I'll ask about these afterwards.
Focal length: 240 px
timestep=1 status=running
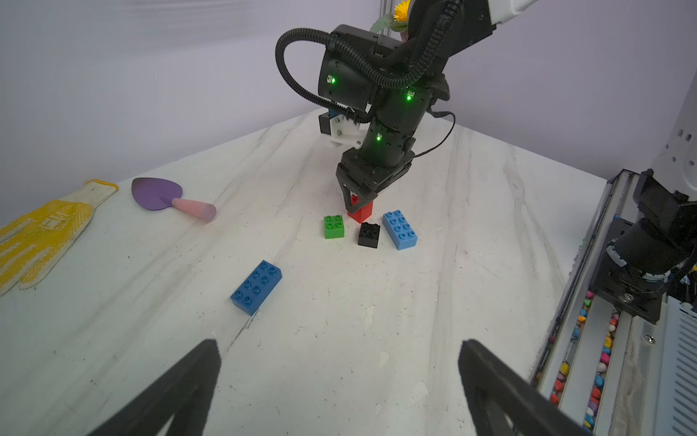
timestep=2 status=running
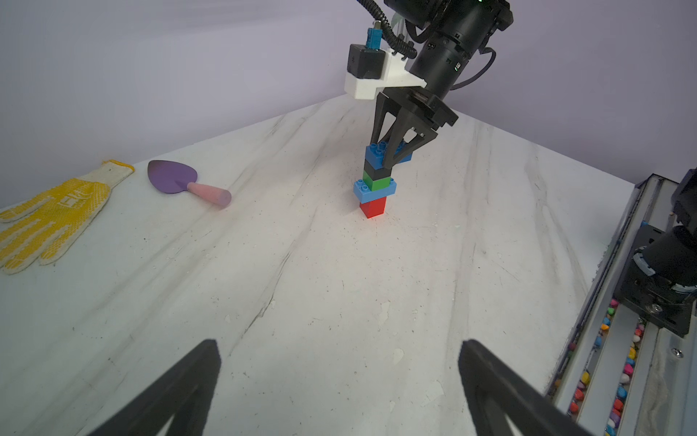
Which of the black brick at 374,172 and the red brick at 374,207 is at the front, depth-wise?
The closer one is the black brick.
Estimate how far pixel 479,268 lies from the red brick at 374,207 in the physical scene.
My estimate is 18.3 cm.
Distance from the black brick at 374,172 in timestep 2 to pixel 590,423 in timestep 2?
It comes to 35.1 cm.
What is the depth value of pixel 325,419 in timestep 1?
24.9 cm, roughly.
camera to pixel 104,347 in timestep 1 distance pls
It's about 29.1 cm away.
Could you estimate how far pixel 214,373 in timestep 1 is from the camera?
Roughly 9.1 cm.
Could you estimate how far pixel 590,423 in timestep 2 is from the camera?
Pixel 590,423 in timestep 2 sits about 25.1 cm away.
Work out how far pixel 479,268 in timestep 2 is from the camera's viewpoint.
Depth: 36.9 cm.
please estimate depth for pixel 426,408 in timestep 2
25.2 cm from the camera.
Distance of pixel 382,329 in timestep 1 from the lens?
Somewhere near 31.3 cm.
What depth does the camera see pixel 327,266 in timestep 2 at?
36.0 cm from the camera.
